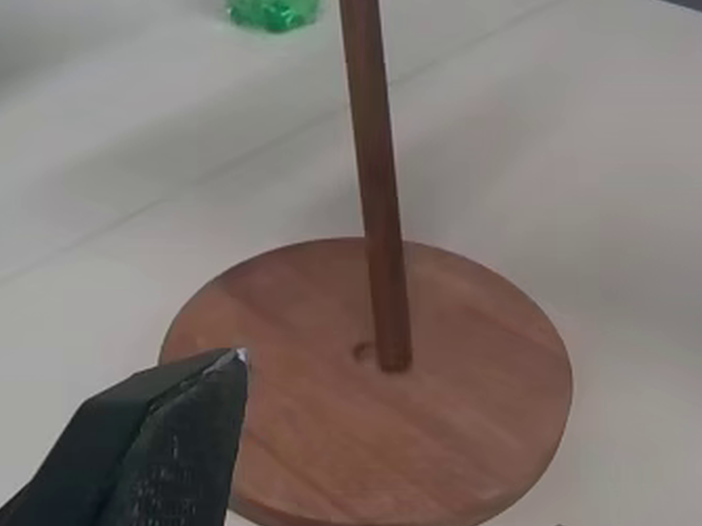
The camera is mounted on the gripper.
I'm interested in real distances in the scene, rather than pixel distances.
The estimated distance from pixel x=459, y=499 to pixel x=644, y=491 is 6.3 centimetres.
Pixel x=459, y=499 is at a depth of 23.6 centimetres.
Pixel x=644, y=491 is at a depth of 25.1 centimetres.
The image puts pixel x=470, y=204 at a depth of 37.8 centimetres.
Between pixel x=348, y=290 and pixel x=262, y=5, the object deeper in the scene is pixel x=262, y=5.
